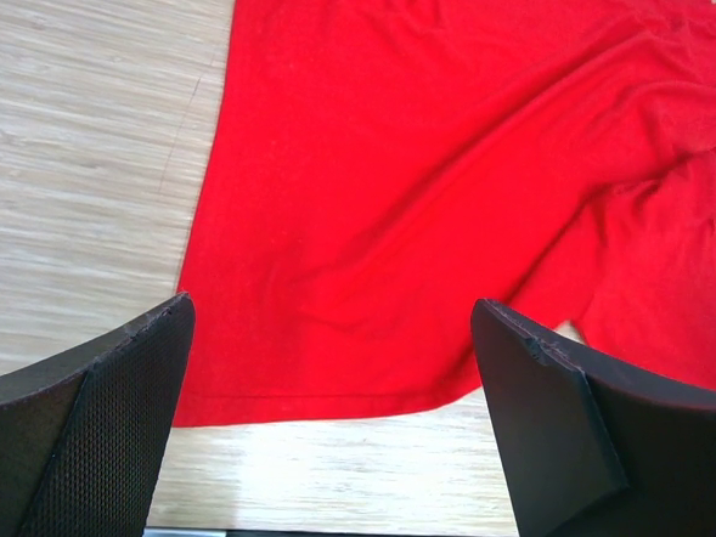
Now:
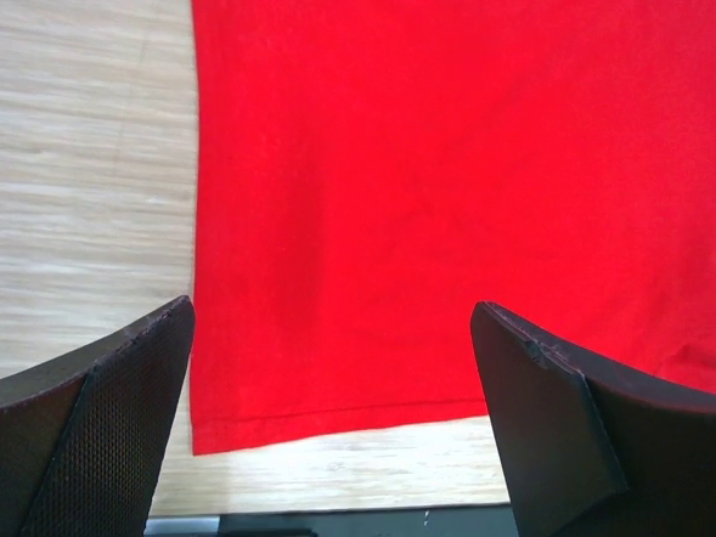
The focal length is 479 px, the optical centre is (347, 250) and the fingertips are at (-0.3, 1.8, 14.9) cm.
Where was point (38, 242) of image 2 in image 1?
[82, 247]
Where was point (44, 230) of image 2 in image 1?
[89, 236]
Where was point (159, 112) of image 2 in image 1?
[205, 142]
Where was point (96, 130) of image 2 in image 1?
[147, 153]
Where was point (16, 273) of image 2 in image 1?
[57, 274]
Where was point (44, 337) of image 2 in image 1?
[76, 336]
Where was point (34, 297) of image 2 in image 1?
[71, 297]
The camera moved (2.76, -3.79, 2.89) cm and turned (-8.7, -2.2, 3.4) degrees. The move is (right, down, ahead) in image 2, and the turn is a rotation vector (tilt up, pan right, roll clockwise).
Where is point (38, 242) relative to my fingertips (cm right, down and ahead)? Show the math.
Match in image 1: (82, 247)
Lens distortion: small
Corrected for the turn = (82, 247) rotated by (8.7, 2.2, -3.4) degrees = (101, 190)
Shift in x = 101 - 38 = 63 px
Pixels from centre = 101 - 347 = -246 px
Depth = (focal length · move right - pixels from centre · move ahead) / shift = (479 · 2.76 - (-246) · 2.89) / 63 = (1322.04 - (-710.94)) / 63 = 2032.98 / 63 = 32.3 cm
Right of the camera ≈ -21.2 cm
Down from the camera ≈ -0.6 cm
Offset = (right, down, depth) - fingertips = (-21.2, -0.6, 32.3) - (-0.3, 1.8, 14.9) = (-20.9, -2.4, 17.4) cm
Between the fingers? no
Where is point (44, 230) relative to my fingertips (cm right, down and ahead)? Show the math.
Match in image 1: (89, 236)
Lens distortion: small
Corrected for the turn = (89, 236) rotated by (8.7, 2.2, -3.4) degrees = (106, 178)
Shift in x = 106 - 44 = 62 px
Pixels from centre = 106 - 347 = -241 px
Depth = (focal length · move right - pixels from centre · move ahead) / shift = (479 · 2.76 - (-241) · 2.89) / 62 = (1322.04 - (-696.49)) / 62 = 2018.53 / 62 = 32.6 cm
Right of the camera ≈ -20.9 cm
Down from the camera ≈ -1.4 cm
Offset = (right, down, depth) - fingertips = (-20.9, -1.4, 32.6) - (-0.3, 1.8, 14.9) = (-20.6, -3.2, 17.7) cm
Between the fingers? no
